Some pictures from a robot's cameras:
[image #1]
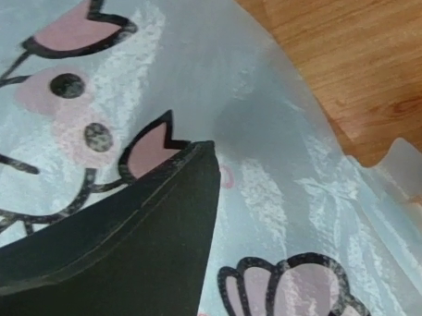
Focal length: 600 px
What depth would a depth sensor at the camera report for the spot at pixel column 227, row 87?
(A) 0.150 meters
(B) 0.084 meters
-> A
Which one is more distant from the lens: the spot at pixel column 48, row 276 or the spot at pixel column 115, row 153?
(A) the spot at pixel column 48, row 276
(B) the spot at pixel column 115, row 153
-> B
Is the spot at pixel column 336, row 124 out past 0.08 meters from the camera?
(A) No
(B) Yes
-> B
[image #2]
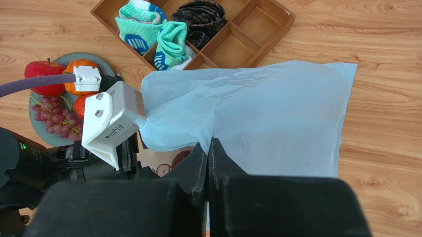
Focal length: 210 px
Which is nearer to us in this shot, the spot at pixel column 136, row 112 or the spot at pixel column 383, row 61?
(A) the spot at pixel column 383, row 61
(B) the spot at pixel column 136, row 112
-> B
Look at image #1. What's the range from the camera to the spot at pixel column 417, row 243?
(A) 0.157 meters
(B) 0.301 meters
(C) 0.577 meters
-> A
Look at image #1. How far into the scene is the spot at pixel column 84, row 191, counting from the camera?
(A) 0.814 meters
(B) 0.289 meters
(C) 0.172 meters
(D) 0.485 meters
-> C
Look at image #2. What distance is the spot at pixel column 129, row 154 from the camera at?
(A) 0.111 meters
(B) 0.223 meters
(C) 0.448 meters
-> B
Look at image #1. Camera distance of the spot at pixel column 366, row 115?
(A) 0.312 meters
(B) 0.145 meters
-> B
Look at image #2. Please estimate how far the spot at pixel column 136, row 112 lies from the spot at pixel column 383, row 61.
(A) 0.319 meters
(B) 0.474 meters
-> B
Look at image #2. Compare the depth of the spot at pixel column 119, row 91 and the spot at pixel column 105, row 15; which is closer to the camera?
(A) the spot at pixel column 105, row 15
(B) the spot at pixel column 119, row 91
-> B
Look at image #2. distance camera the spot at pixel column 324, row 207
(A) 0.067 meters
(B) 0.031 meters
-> B
